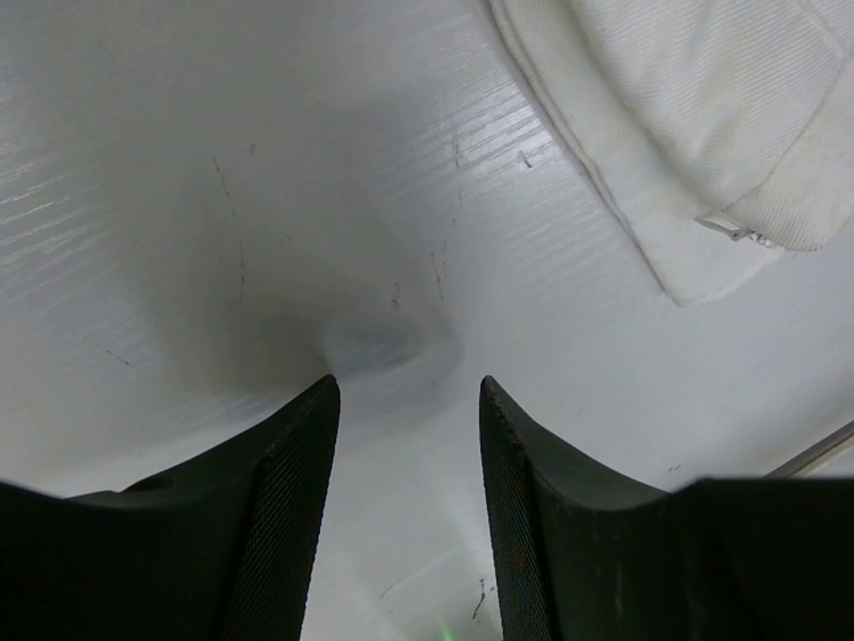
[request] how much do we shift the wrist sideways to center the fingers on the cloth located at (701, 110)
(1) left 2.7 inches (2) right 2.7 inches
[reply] 2
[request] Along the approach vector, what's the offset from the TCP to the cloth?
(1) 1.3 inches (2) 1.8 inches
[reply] 1
